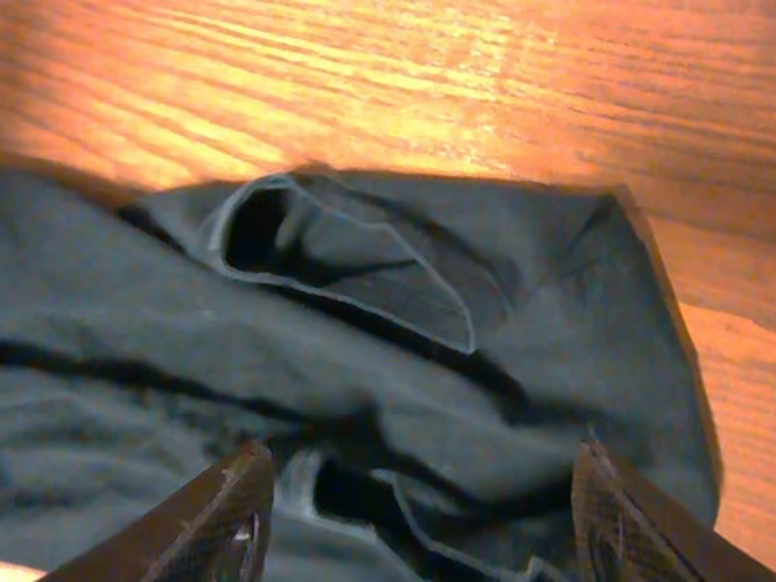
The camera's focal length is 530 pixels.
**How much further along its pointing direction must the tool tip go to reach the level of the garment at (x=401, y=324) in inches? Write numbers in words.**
Four inches.

